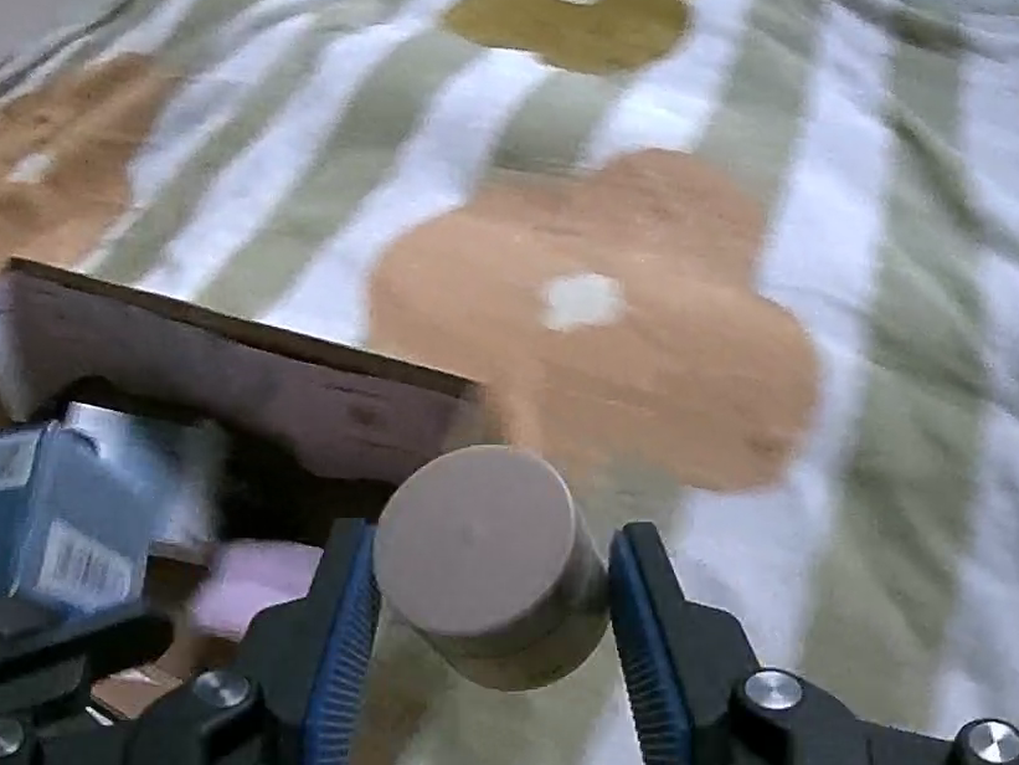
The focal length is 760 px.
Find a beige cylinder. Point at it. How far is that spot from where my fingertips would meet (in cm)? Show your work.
Where the fingertips would meet: at (493, 562), depth ≈ 12.9 cm
Beige cylinder: at (484, 555), depth ≈ 10.3 cm
Ahead = object depth − fingertip depth = 10.3 − 12.9 = -2.6 cm
Right of the fingertips ≈ -0.1 cm
Down from the fingertips ≈ -0.8 cm
Distance = √(ahead² + right² + down²) = √((-2.6)² + (-0.1)² + (-0.8)²) = 2.7 cm
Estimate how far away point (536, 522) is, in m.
0.10
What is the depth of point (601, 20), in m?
0.62
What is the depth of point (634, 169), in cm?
47.9
